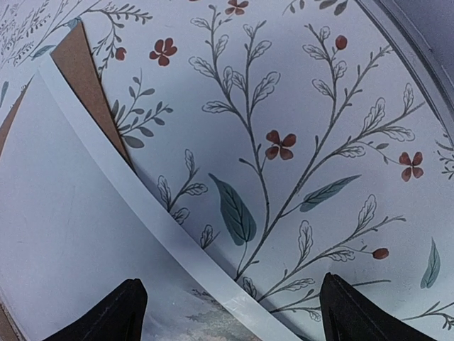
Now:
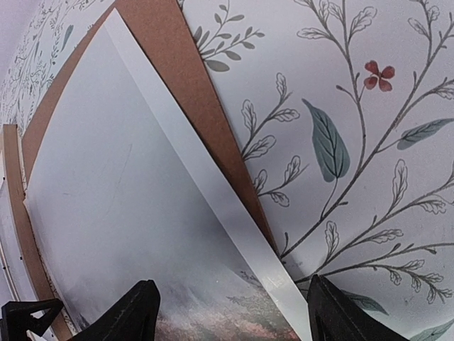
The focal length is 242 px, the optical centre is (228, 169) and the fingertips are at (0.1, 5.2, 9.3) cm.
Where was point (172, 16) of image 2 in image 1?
[92, 88]
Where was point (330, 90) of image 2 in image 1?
[234, 163]
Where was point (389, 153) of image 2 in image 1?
[292, 216]
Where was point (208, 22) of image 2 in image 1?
[124, 96]
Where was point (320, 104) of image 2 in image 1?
[226, 177]
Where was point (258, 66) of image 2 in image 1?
[169, 142]
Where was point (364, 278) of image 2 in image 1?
[286, 319]
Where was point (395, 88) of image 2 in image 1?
[296, 155]
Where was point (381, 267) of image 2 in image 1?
[299, 309]
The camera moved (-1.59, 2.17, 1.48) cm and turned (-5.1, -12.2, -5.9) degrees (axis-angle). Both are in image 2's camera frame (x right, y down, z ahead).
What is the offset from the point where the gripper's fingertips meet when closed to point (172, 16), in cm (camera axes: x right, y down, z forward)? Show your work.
In image 1: (92, 88)
Lens distortion: too large to triangulate
Depth ≈ 12.3 cm
Right of the camera ≈ -3.3 cm
Down from the camera ≈ -9.1 cm
From the fingertips = (right, down, depth) − fingertips = (-3.3, -9.1, 12.3) − (0.1, 5.2, 9.3) = (-3.4, -14.3, 3.0) cm
If I closed now, would that point be between the fingertips? no
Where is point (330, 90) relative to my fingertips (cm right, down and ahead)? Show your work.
In image 1: (234, 163)
Lens distortion: too large to triangulate
Depth ≈ 8.9 cm
Right of the camera ≈ 4.2 cm
Down from the camera ≈ -3.2 cm
From the fingertips = (right, down, depth) − fingertips = (4.2, -3.2, 8.9) − (0.1, 5.2, 9.3) = (4.1, -8.4, -0.4) cm
If I closed now, would that point be between the fingertips? no
